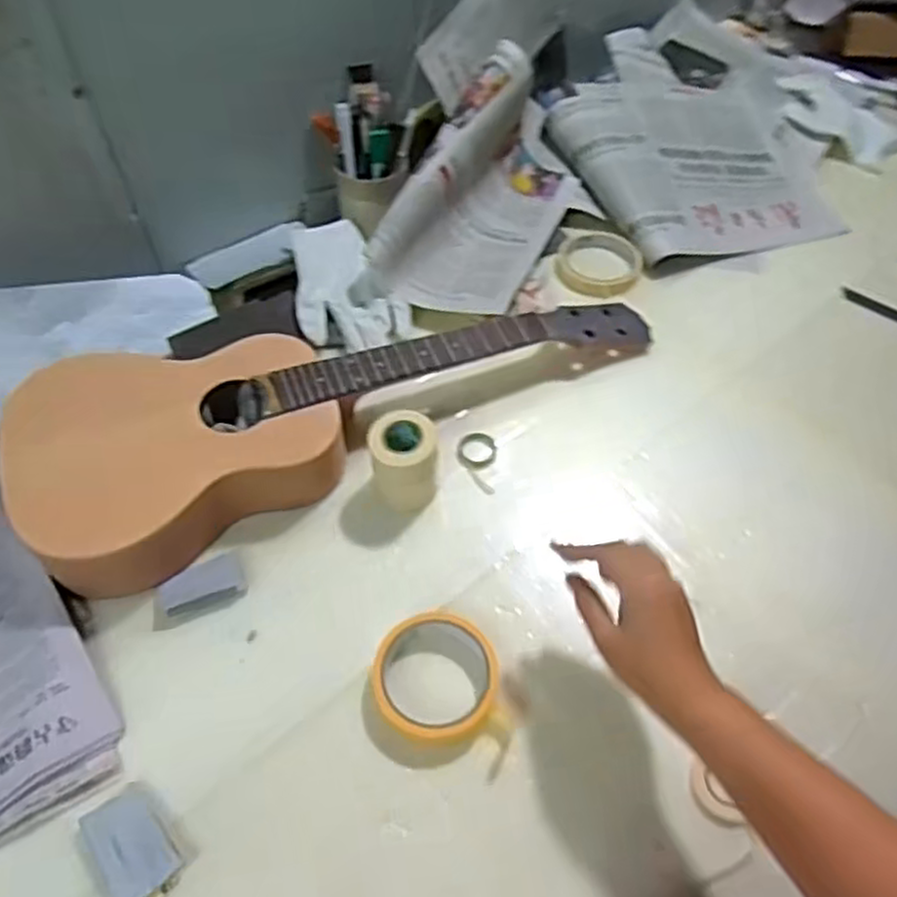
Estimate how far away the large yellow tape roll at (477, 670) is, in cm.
55.4
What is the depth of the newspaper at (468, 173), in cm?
77.9
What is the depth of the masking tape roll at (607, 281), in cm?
83.1
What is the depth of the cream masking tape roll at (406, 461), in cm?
63.7
